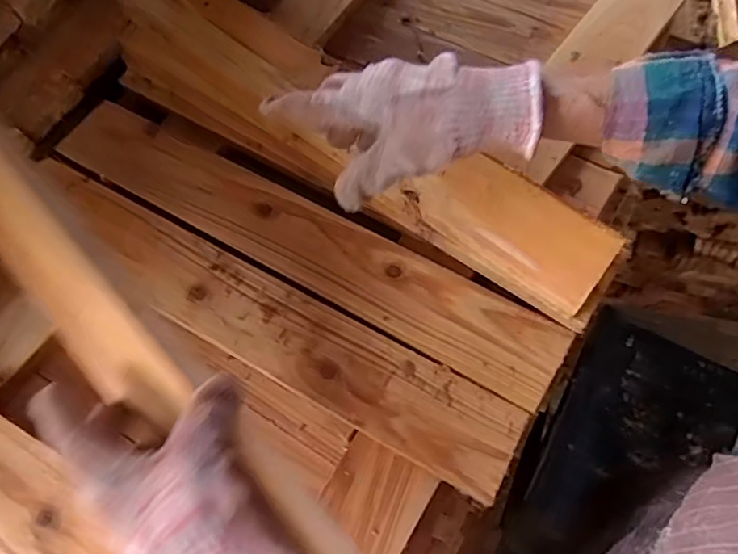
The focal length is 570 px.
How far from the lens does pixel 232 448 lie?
1.008 ft

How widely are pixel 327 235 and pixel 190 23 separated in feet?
0.795

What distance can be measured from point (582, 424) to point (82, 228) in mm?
1093

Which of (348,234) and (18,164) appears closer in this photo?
(18,164)

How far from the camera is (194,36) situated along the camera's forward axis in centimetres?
52.2

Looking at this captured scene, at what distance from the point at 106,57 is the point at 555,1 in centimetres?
48.3

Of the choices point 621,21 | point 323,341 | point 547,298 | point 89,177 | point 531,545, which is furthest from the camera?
point 531,545

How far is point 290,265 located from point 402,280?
0.096 m

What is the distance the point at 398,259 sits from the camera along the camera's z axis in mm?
476

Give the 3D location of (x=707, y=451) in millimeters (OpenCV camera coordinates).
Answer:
(719, 371, 1204)

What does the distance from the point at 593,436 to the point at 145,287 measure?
3.477ft

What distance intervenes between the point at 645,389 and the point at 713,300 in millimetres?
649

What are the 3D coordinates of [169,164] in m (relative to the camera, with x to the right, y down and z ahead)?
(-0.186, -0.106, 0.532)

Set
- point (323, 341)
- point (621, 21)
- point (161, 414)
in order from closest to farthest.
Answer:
point (161, 414) < point (323, 341) < point (621, 21)

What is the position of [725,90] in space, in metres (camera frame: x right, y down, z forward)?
(0.204, -0.107, 0.325)

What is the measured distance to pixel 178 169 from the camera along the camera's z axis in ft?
1.737

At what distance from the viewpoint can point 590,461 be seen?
47.09 inches

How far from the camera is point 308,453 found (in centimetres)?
45.3

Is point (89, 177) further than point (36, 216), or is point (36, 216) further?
point (89, 177)

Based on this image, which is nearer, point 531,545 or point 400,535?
point 400,535

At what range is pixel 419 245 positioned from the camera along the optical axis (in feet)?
1.570

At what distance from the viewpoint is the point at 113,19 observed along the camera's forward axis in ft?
1.929

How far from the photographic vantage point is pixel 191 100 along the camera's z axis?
1.794 feet
